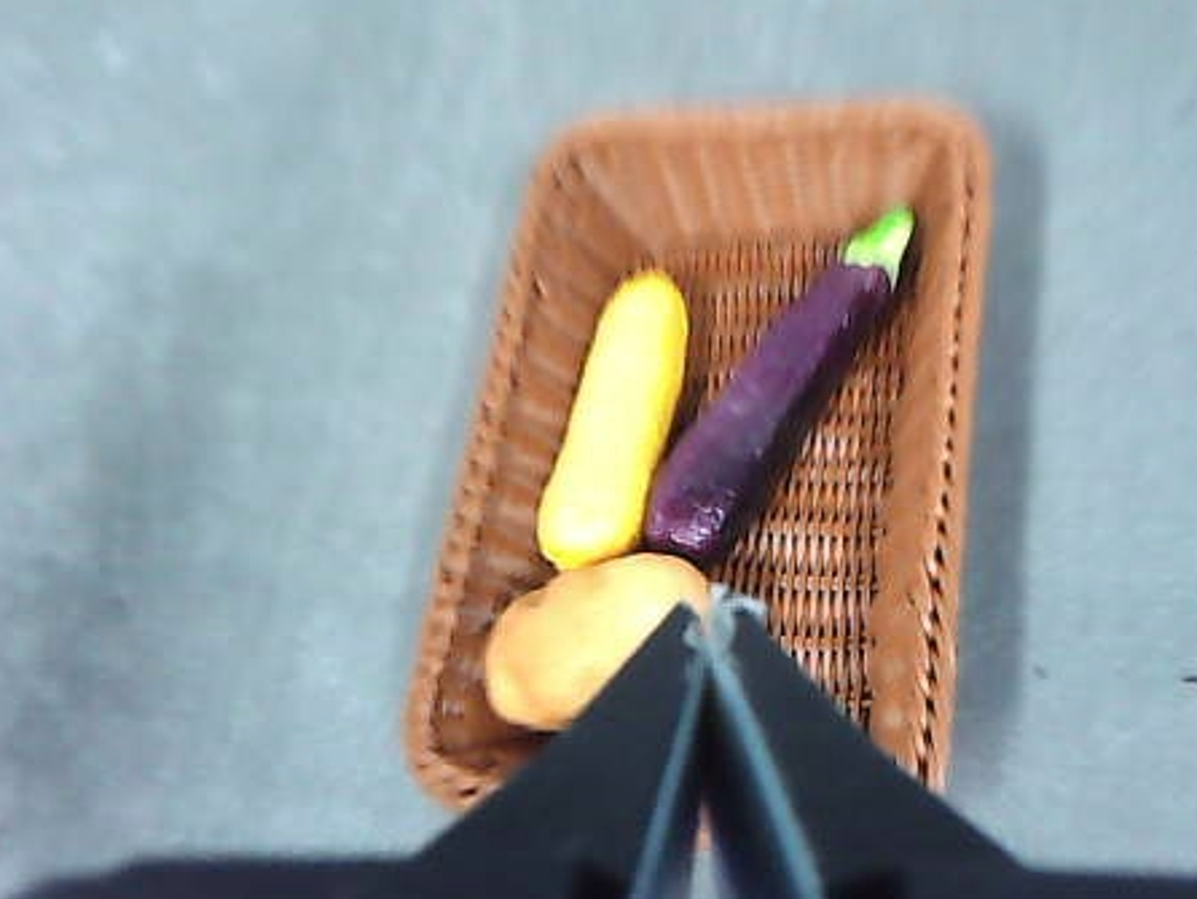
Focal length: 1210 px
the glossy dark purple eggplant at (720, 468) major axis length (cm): 16.7
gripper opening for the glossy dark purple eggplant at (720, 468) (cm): 3.5
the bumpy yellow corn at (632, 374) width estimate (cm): 3.8
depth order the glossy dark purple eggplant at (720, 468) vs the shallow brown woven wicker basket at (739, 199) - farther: shallow brown woven wicker basket
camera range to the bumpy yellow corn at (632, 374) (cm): 47.6
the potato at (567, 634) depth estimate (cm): 42.0
